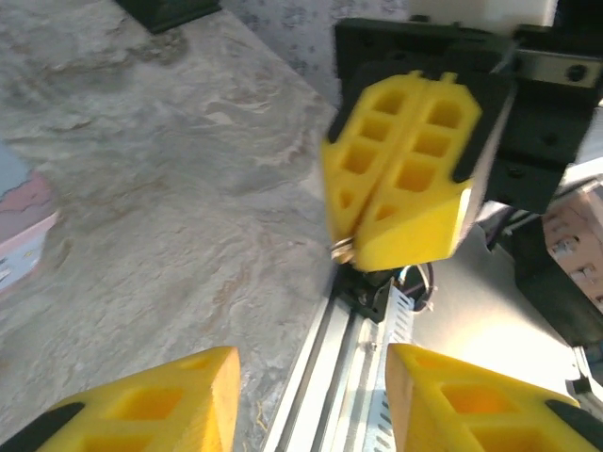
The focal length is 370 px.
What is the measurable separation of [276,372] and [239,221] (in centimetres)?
14.6

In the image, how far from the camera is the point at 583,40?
0.122 metres

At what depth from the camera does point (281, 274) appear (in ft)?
1.200

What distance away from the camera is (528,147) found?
5.62 inches

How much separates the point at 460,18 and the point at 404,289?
1.246 ft

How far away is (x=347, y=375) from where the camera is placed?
35.1 cm

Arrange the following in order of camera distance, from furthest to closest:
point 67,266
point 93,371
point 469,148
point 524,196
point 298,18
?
point 298,18 > point 67,266 > point 93,371 > point 524,196 > point 469,148

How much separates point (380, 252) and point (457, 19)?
99 mm

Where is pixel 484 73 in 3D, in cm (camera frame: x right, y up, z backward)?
(5.7, 4.8, -11.6)

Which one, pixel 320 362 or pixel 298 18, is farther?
pixel 298 18

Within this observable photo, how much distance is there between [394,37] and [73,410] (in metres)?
0.149

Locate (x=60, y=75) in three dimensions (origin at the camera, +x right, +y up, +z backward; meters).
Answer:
(-0.221, 0.136, -0.329)

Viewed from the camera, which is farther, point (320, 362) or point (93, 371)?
point (320, 362)

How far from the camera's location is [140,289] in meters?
0.276

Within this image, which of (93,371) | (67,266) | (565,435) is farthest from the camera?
(67,266)

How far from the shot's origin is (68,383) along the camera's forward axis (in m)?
0.221

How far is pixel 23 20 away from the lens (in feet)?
1.100

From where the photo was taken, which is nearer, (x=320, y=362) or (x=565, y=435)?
(x=565, y=435)

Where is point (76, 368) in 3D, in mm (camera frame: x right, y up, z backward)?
(-143, -88, -227)

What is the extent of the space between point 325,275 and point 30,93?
31.4 centimetres

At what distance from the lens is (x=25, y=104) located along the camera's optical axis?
0.969ft

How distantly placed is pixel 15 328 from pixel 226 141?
0.871ft

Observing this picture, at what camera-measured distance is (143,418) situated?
0.215 feet
